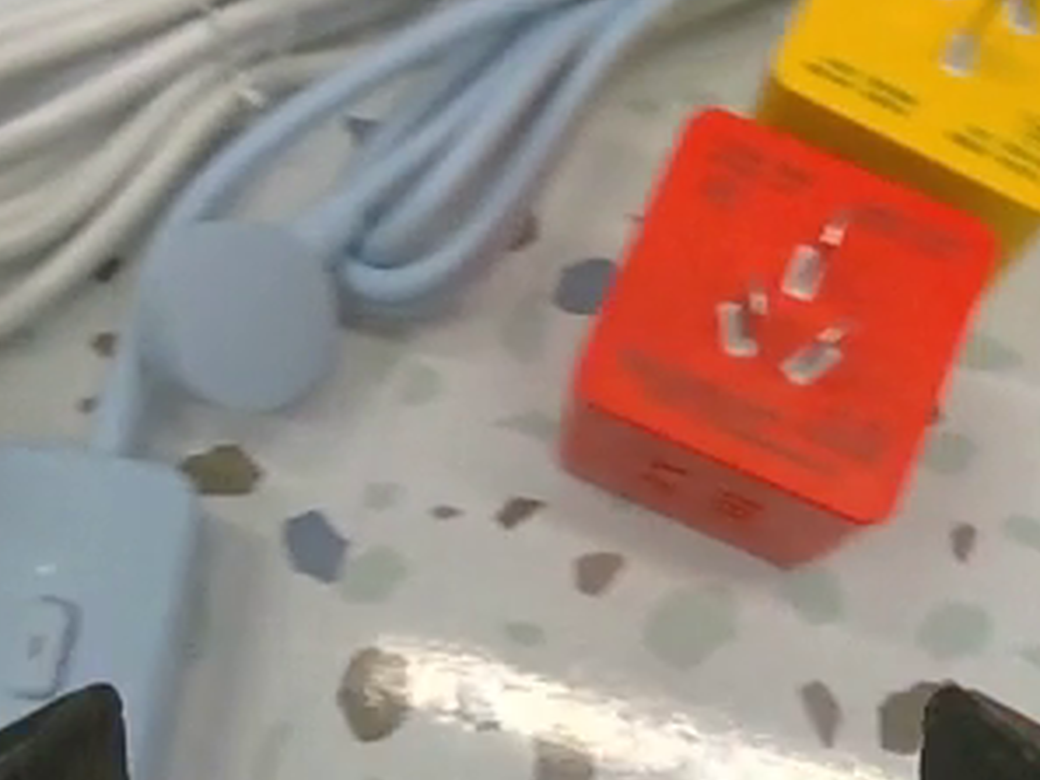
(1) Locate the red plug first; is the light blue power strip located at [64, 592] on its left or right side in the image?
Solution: left
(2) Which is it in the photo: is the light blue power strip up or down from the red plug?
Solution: down
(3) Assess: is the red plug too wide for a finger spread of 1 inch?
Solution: yes
